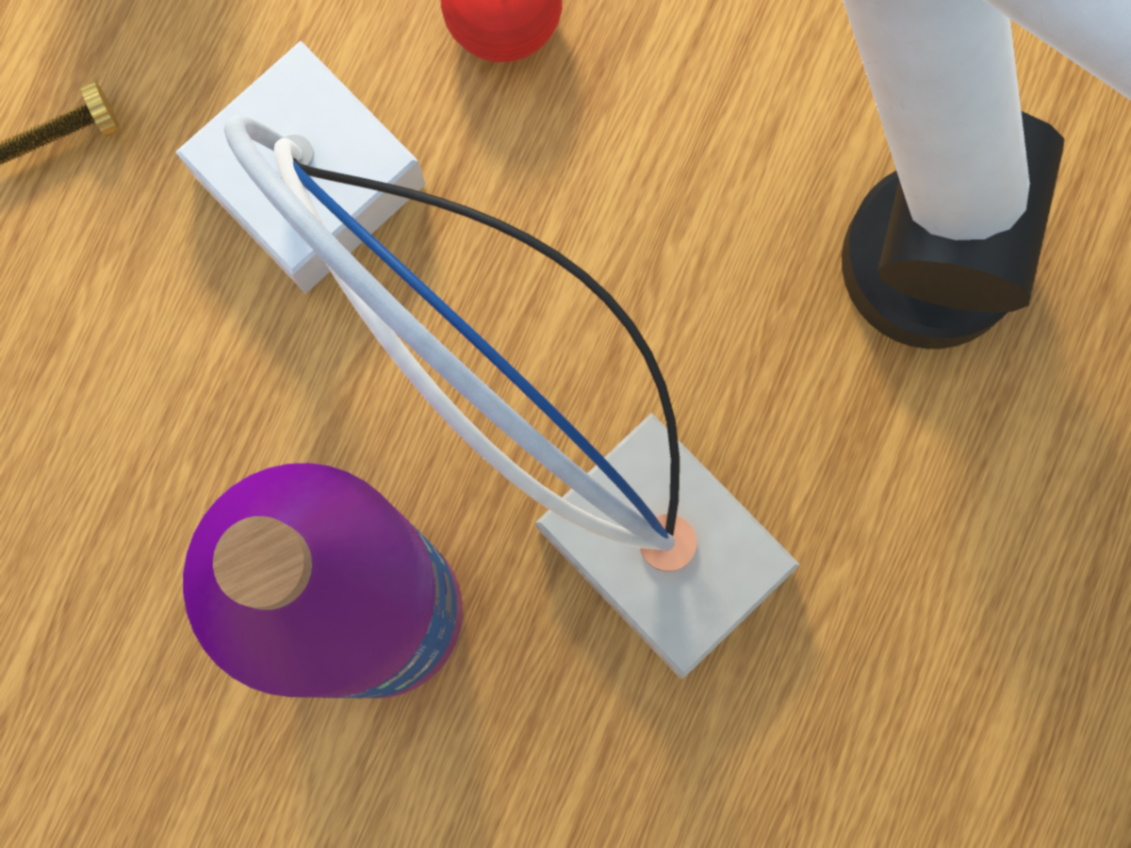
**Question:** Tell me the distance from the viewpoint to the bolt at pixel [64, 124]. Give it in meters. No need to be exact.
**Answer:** about 0.88 meters

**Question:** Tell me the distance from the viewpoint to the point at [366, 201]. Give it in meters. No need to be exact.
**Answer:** about 0.85 meters

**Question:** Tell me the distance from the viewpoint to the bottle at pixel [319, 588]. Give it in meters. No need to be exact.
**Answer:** about 0.58 meters

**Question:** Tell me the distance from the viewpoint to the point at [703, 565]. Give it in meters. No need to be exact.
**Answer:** about 0.83 meters

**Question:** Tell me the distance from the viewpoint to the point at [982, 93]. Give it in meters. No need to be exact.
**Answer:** about 0.61 meters

